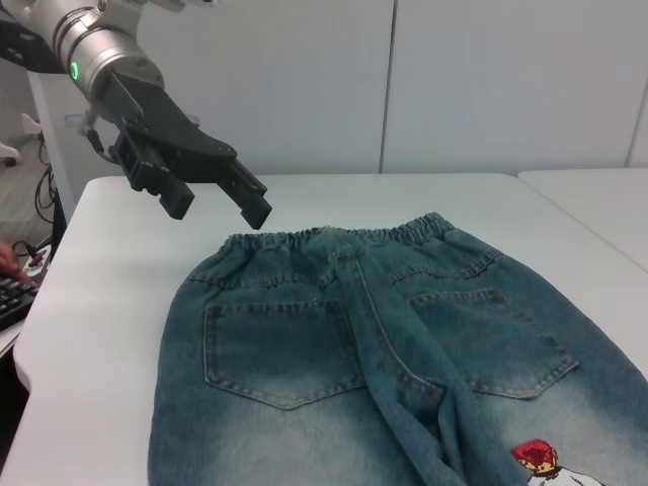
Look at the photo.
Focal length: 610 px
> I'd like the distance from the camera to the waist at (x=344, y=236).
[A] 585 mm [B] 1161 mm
A
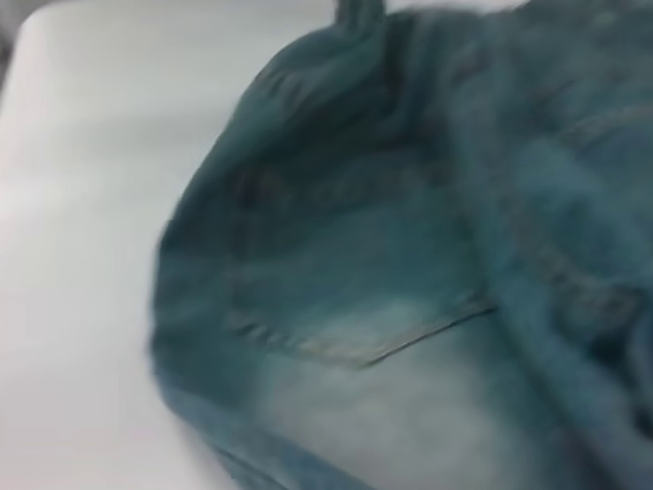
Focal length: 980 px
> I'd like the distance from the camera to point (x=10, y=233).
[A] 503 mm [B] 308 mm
A
